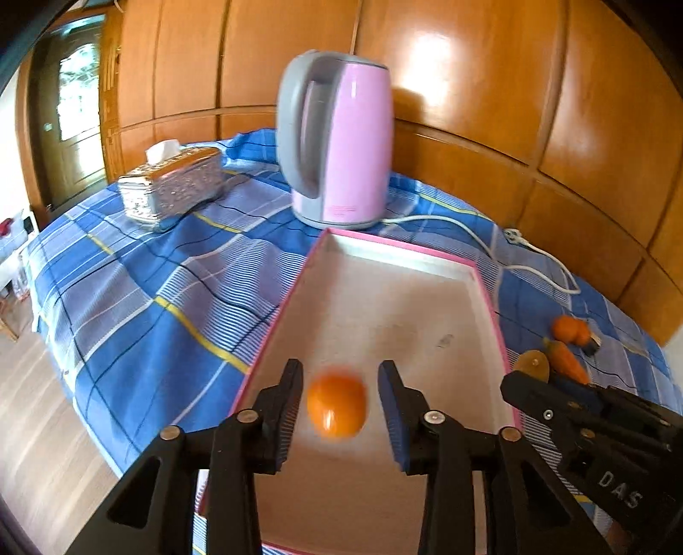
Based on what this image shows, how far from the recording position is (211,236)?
325 mm

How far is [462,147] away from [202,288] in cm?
48.0

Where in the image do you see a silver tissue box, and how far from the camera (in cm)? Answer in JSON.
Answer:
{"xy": [170, 188], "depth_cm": 30.7}

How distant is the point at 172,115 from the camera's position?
56.4cm

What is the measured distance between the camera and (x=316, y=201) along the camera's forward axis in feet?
1.059

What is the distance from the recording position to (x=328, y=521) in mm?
111

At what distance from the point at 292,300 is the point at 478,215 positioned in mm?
405

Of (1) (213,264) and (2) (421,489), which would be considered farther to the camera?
(1) (213,264)

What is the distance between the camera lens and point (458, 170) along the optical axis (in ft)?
1.384

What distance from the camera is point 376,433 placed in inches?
6.22

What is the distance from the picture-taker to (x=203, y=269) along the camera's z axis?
10.18 inches

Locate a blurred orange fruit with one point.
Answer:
(337, 405)

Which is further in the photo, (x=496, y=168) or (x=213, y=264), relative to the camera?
(x=496, y=168)

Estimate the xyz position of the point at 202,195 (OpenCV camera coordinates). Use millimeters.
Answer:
(-231, -172, 379)

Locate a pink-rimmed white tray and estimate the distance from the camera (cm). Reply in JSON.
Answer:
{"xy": [396, 247], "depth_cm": 29.3}

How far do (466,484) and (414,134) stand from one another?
1.711 ft

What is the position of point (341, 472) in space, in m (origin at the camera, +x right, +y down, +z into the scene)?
(0.002, 0.108, 0.136)

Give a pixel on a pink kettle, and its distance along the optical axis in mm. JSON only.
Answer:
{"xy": [337, 141], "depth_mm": 268}

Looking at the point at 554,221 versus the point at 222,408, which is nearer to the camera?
the point at 222,408

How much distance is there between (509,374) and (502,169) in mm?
440

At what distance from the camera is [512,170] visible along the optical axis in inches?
14.60
